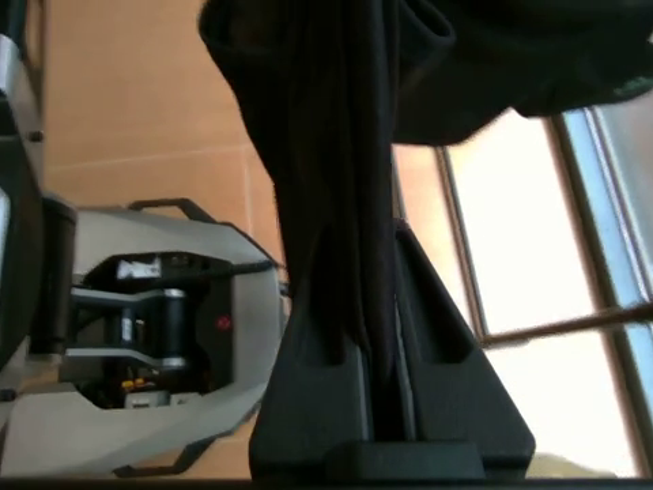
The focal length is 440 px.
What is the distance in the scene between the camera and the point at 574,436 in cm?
117.6

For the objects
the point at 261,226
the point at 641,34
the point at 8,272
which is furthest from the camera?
the point at 261,226

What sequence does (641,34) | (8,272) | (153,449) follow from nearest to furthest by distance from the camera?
(8,272) < (641,34) < (153,449)

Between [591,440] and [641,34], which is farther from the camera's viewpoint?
[591,440]

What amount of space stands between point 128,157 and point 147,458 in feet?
2.727

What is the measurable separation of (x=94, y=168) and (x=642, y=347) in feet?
5.195

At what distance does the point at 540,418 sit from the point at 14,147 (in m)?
1.309

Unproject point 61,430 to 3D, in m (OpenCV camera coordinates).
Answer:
(-0.538, 0.376, 0.875)

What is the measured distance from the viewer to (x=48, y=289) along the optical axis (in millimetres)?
432

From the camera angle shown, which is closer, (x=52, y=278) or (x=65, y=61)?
(x=52, y=278)

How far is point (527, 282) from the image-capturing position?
1223 millimetres

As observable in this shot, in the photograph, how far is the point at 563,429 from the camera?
1.183 meters

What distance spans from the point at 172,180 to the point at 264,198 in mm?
277

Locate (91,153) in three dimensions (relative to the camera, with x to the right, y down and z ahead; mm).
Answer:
(-702, -273, 1294)

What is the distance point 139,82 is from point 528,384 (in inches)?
57.41

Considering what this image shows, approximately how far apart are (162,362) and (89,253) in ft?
0.970

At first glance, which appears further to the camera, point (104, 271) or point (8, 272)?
point (104, 271)

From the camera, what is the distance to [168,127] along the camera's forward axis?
4.283 feet

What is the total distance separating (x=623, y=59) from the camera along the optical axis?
542mm

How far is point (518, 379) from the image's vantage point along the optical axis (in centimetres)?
122.7

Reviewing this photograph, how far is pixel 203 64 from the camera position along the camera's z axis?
135.5 centimetres

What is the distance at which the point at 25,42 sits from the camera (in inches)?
15.37

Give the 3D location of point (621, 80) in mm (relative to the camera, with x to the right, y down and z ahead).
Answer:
(401, -224, 593)
